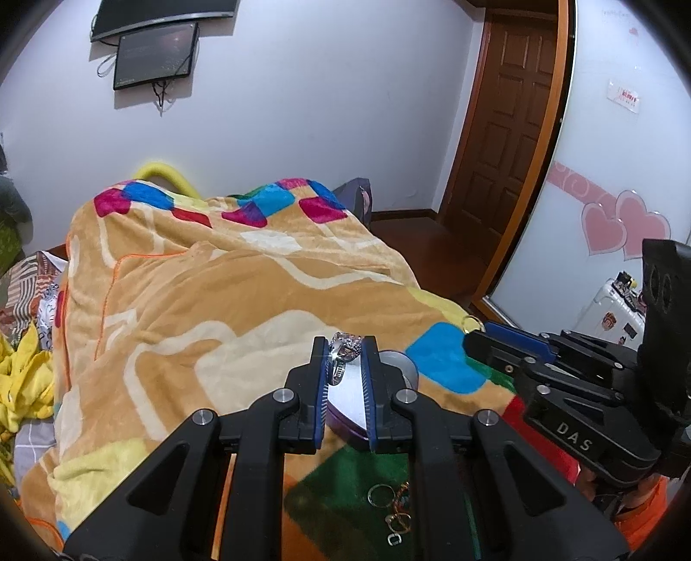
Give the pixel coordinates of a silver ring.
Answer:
[343,352]

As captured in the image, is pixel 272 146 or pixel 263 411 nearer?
pixel 263 411

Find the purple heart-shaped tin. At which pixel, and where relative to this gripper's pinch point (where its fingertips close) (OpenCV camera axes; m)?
[346, 406], offset (0.000, 0.074, 0.078)

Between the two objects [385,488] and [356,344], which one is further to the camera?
[385,488]

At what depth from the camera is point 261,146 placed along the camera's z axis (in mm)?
1242

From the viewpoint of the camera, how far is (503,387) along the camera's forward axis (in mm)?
253

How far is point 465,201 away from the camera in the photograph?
189.3 centimetres

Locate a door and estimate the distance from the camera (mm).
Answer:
[505, 143], 1429 mm

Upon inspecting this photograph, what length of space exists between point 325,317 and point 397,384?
0.791 feet

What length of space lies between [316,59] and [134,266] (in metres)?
1.337

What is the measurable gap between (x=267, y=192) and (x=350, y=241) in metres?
0.290

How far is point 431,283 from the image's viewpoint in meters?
1.480

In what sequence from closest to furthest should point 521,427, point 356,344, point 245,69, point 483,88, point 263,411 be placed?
point 263,411, point 356,344, point 521,427, point 245,69, point 483,88

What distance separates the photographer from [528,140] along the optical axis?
1.265 m

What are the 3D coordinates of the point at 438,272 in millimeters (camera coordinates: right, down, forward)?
(571, -35, 1584)

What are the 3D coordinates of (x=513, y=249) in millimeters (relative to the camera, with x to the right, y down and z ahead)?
(779, -135, 1055)

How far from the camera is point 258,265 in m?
0.349

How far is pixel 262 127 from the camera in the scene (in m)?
1.174

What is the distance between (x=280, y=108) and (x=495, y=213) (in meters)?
1.564

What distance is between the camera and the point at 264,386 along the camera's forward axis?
0.775 feet

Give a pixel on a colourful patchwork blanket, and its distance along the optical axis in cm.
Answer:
(194,302), 28.1 cm
